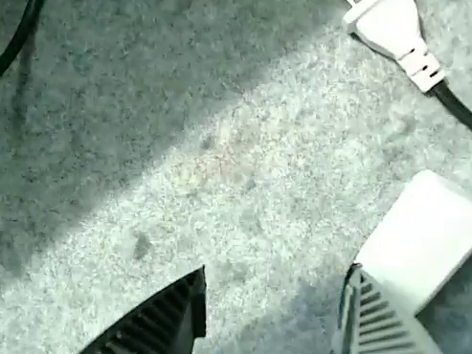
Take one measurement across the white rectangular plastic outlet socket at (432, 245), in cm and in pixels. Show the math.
Actual size ≈ 2.7 cm
Opposite edges: (391, 209), (458, 267)
Apparent size = sqrt((458 - 391)^2 + (267 - 209)^2) = 89 px
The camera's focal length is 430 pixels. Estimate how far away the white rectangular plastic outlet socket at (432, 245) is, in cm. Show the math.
Depth = focal length * actual size / apparent size = 430 * 2.7 / 89 = 13.0 cm
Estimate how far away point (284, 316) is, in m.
0.170
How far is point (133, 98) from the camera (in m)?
0.183
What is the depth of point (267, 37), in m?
0.167
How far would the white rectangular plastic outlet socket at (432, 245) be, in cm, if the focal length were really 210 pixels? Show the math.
Depth = focal length * actual size / apparent size = 210 * 2.7 / 89 = 6.4 cm
